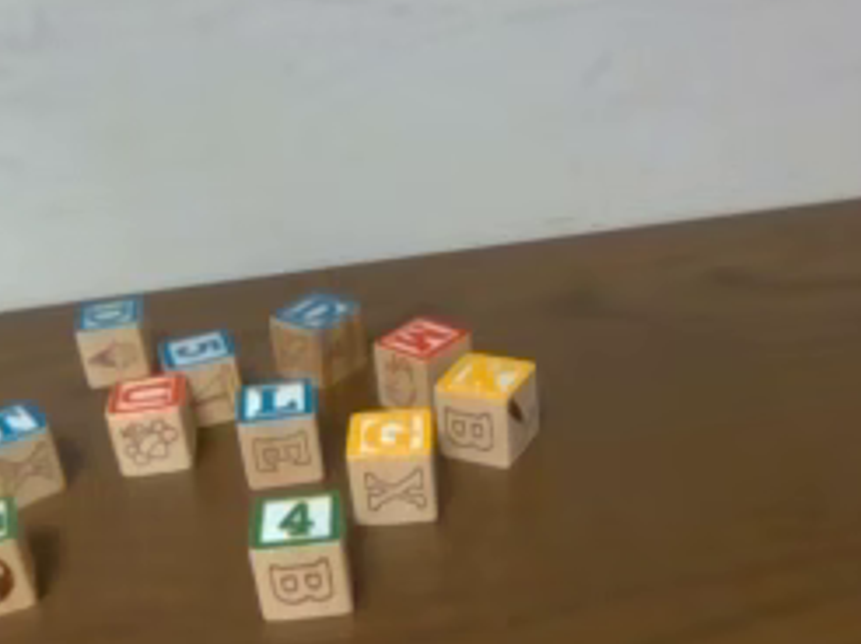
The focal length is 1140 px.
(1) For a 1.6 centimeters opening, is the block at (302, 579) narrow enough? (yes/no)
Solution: No
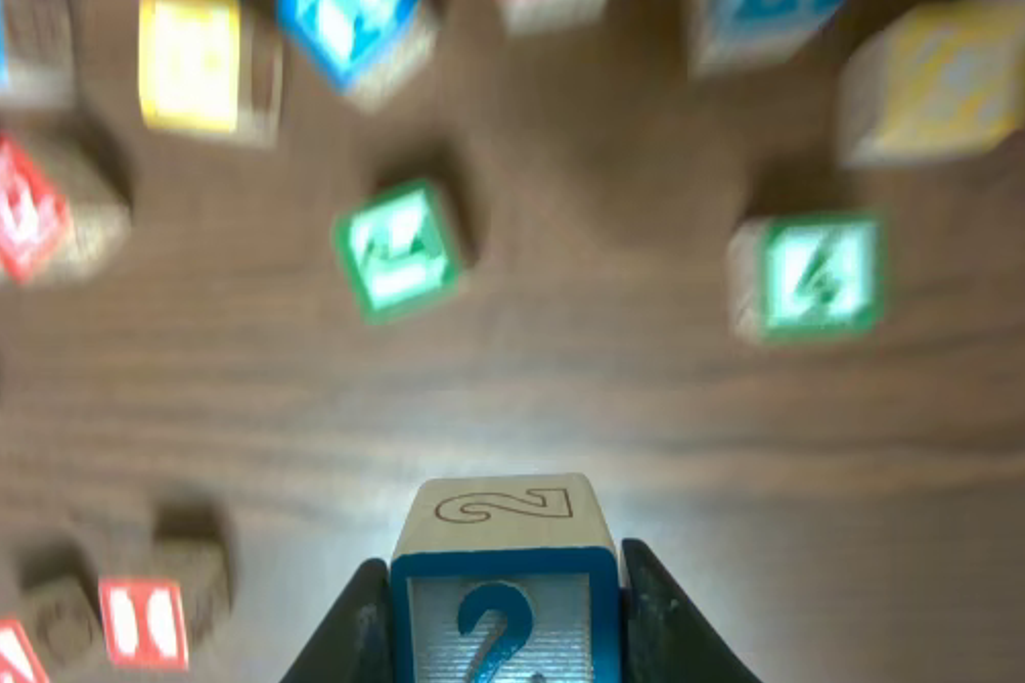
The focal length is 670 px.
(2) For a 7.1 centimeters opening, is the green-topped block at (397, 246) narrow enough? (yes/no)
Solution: Yes
